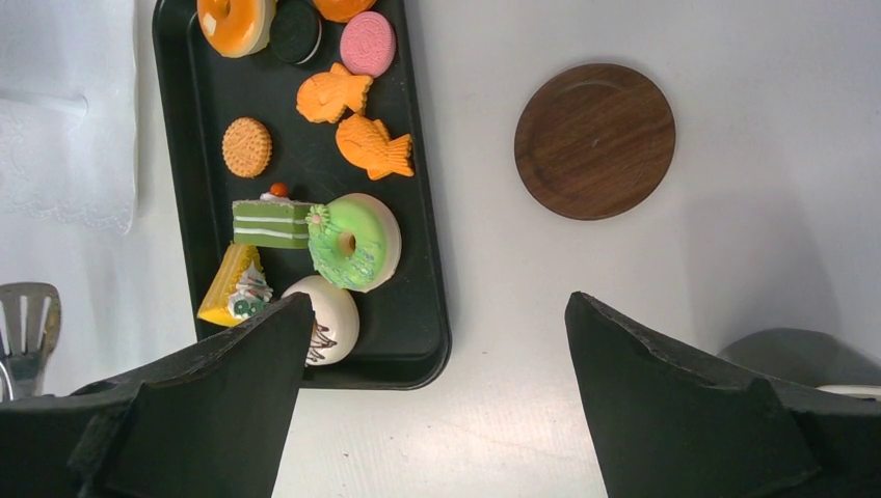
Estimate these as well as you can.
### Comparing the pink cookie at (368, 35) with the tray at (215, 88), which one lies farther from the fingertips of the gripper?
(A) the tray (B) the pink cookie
A

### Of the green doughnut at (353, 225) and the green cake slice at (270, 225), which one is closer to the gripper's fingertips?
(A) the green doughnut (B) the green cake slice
A

